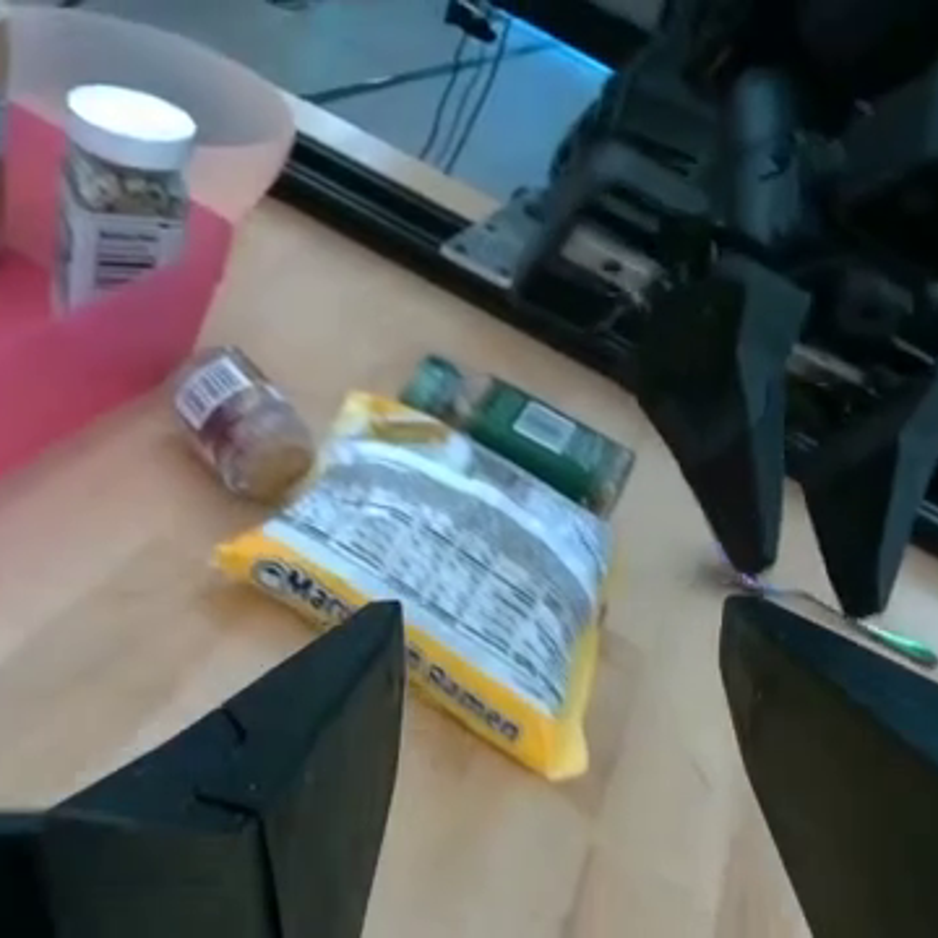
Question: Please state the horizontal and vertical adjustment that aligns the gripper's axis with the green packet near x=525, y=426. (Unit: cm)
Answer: 0.9 cm to the right / 5.0 cm down.

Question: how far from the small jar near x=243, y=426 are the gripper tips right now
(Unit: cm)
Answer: 23.9 cm.

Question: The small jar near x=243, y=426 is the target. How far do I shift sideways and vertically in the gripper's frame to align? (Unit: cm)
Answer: 10.1 cm to the left / 3.7 cm down.

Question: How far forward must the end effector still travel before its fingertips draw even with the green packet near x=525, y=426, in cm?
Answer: 26.1 cm.

